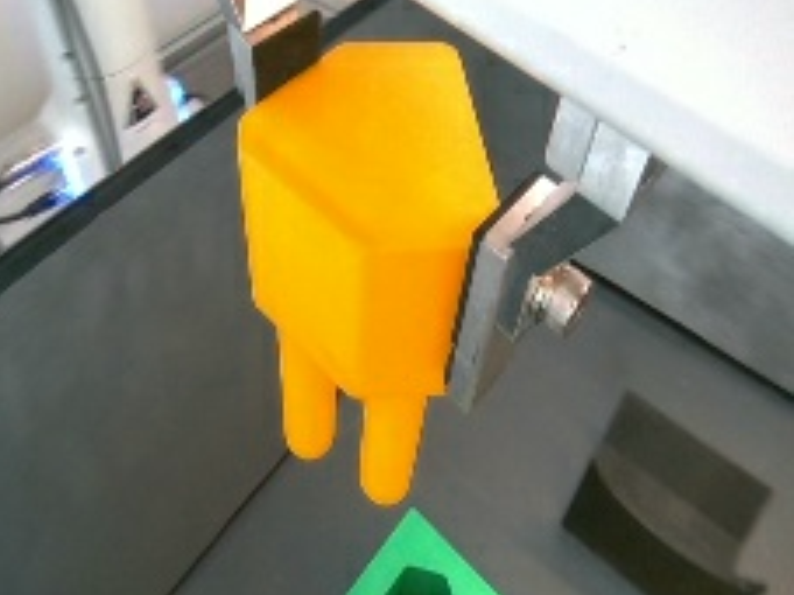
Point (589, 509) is 3.4 cm above the table.
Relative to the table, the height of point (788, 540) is 0.0 cm.
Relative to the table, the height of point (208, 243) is 11.9 cm.
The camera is 41.7 cm above the table.
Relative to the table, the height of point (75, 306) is 13.9 cm.
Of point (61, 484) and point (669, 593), point (61, 484) is higher.
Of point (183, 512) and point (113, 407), point (183, 512) is lower.
